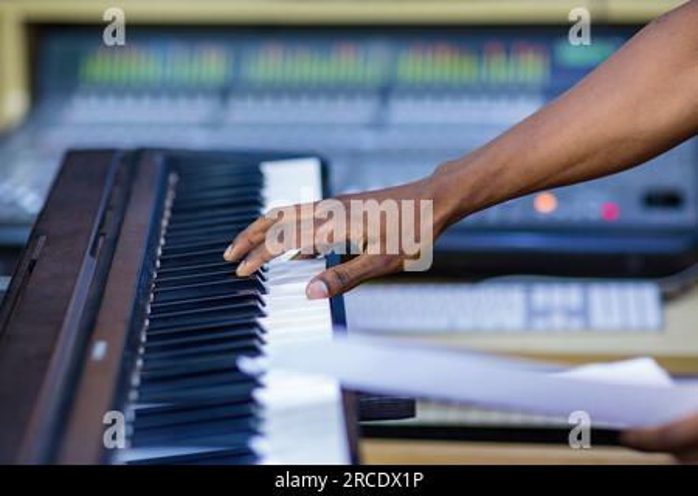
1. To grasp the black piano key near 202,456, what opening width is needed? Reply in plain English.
It's about 0.01 m across.
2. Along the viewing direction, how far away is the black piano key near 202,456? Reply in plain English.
Roughly 1.35 m.
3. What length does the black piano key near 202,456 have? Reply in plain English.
About 0.09 m.
